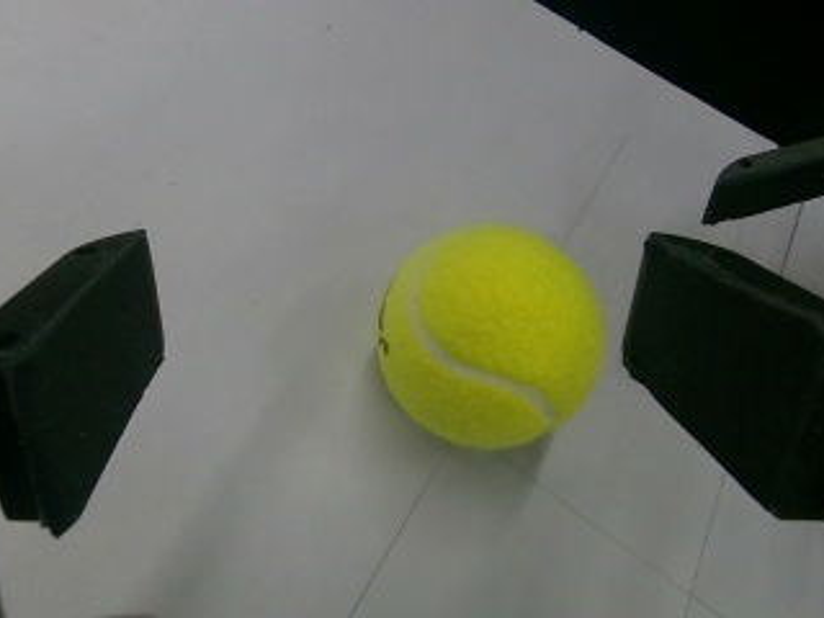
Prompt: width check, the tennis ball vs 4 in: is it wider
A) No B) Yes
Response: A

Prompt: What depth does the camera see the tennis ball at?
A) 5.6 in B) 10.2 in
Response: A

